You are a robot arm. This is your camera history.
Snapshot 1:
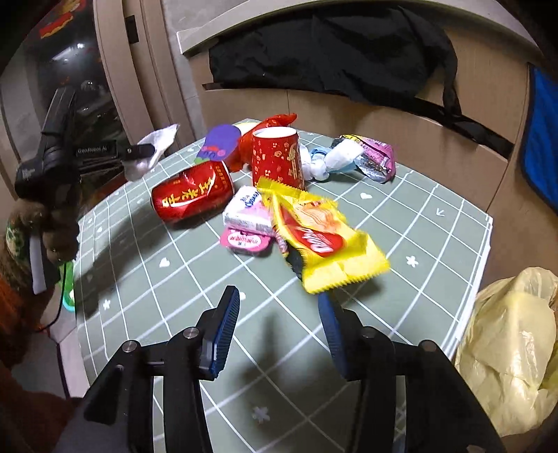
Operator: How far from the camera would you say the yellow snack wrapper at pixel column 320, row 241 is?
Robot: ~13.9 centimetres.
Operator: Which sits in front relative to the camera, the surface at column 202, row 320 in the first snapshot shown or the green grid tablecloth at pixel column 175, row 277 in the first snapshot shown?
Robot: The surface at column 202, row 320 in the first snapshot shown.
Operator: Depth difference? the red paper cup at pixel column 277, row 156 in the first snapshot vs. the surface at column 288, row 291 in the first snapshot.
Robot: ~3.5 centimetres.
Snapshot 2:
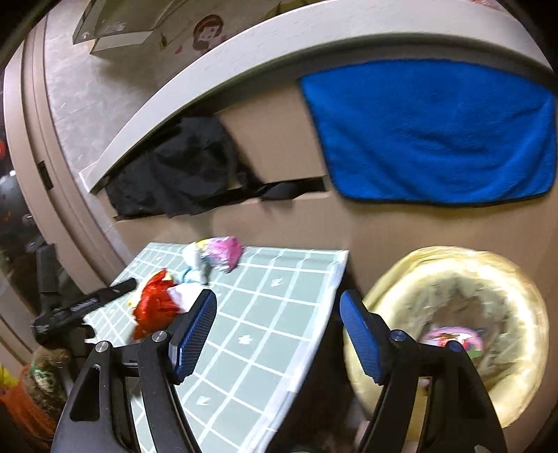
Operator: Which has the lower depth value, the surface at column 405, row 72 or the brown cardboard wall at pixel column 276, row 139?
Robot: The surface at column 405, row 72.
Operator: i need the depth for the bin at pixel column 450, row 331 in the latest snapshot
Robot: ~20.4 centimetres.
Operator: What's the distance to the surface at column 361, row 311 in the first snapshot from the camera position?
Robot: ~16.3 centimetres.
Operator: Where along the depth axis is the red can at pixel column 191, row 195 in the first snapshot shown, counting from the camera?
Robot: ~23.9 centimetres.
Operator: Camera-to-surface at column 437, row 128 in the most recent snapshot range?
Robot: ~15.8 centimetres.
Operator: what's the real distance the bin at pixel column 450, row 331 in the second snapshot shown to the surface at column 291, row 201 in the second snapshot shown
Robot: ~30.8 centimetres.
